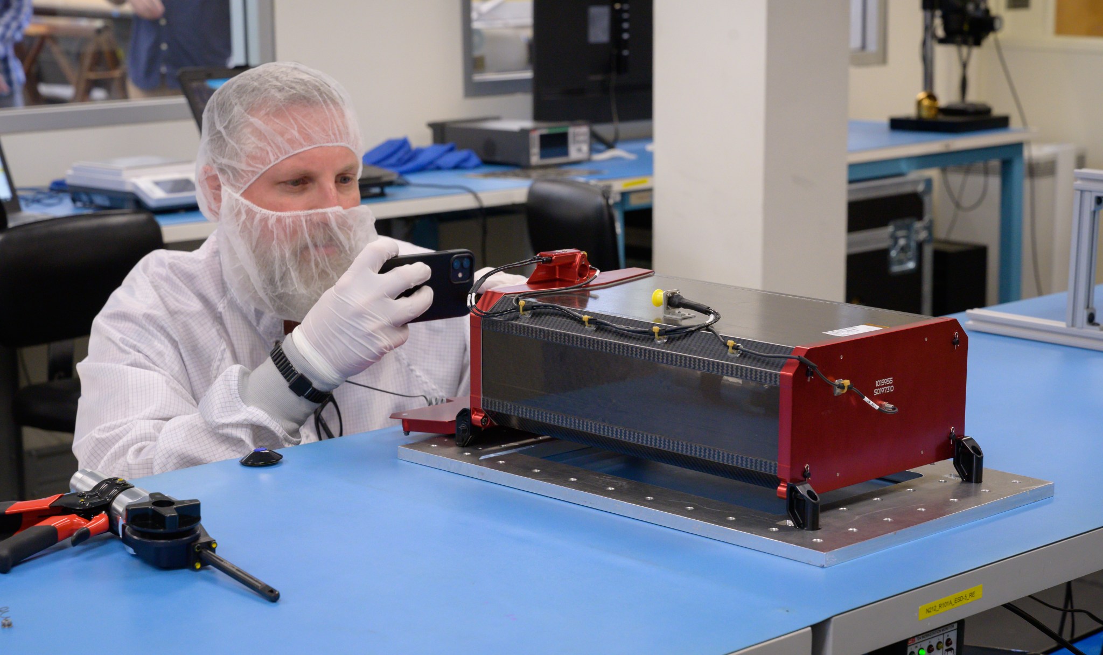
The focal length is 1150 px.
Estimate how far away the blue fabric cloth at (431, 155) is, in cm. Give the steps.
Edge pixels: (363, 161), (473, 151)
Real size ≈ 34.7 cm
Size in pixels = sqrt((473 - 363)^2 + (161 - 151)^2) = 110 px
Depth = focal length * real size / size in pixels = 1150 * 34.7 / 110 = 362.8 cm
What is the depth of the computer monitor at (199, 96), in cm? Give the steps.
Edge pixels: (248, 67), (199, 132)
Real size ≈ 21.6 cm
Size in pixels = sqrt((248 - 199)^2 + (132 - 67)^2) = 81 px
Depth = focal length * real size / size in pixels = 1150 * 21.6 / 81 = 306.7 cm
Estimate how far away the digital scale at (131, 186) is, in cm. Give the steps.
Edge pixels: (66, 183), (195, 184)
Real size ≈ 32.8 cm
Size in pixels = sqrt((195 - 66)^2 + (184 - 183)^2) = 129 px
Depth = focal length * real size / size in pixels = 1150 * 32.8 / 129 = 292.4 cm
